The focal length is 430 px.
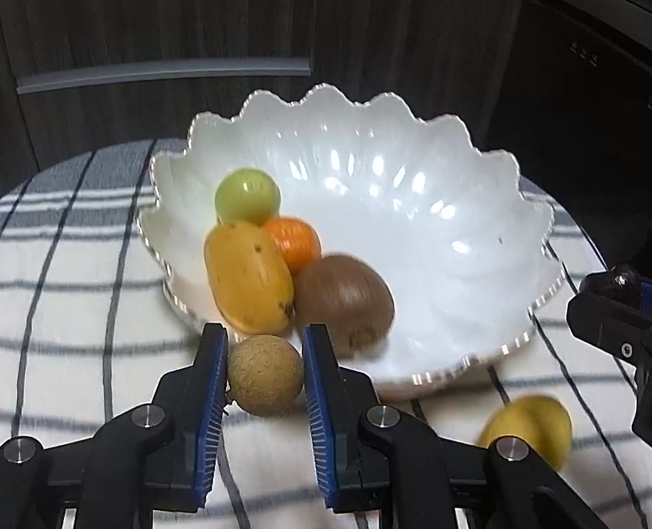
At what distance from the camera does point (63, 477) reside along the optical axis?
5.9cm

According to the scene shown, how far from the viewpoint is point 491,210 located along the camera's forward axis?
1.078ft

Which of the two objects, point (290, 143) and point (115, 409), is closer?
point (115, 409)

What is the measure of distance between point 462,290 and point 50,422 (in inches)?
11.32

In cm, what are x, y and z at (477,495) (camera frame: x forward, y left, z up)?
(6.7, -2.9, -4.3)

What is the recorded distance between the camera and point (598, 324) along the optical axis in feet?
0.46

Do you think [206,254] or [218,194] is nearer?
[206,254]

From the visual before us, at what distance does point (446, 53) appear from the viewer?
76.0 cm

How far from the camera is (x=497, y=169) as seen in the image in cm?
32.9

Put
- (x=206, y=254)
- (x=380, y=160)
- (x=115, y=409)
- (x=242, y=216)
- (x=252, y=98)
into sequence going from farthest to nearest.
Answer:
(x=380, y=160), (x=252, y=98), (x=242, y=216), (x=206, y=254), (x=115, y=409)

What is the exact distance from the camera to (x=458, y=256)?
32.8 cm

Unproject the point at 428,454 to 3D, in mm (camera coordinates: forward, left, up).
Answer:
(70, -19, -34)

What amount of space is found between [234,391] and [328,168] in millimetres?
288

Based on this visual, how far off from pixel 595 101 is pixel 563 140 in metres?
0.11

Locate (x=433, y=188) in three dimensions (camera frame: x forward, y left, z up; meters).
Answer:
(0.360, -0.094, 0.064)

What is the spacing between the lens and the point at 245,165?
13.41 inches

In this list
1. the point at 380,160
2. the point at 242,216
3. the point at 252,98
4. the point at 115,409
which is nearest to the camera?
the point at 115,409

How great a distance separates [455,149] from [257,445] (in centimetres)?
28.2

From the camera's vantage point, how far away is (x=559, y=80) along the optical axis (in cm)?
61.8

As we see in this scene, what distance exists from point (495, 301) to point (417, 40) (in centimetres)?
64.4

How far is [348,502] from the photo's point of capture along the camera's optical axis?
0.222 feet

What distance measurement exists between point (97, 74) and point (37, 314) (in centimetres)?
60.8

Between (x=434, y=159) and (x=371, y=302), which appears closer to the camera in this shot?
(x=371, y=302)
